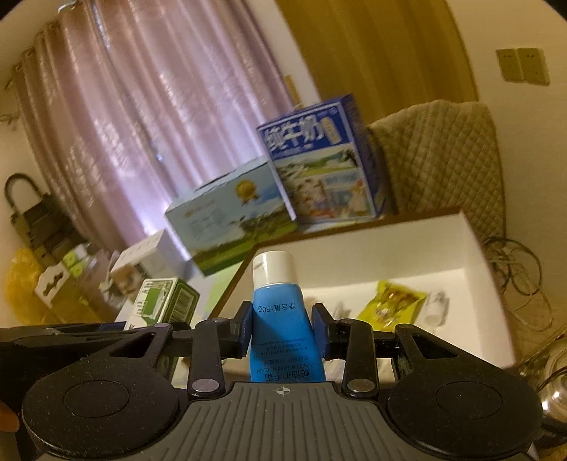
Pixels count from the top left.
Q: What depth does the camera see point (374, 288) at?
[A] 1.81 m
[B] 0.87 m
[C] 0.42 m
A: [C]
Q: Does point (252, 239) sit beyond the 0.41 m mark from the camera?
[A] Yes
[B] No
A: [A]
Q: In this picture, how far from the camera is point (62, 292)?
[A] 1.06 m
[B] 2.06 m
A: [A]
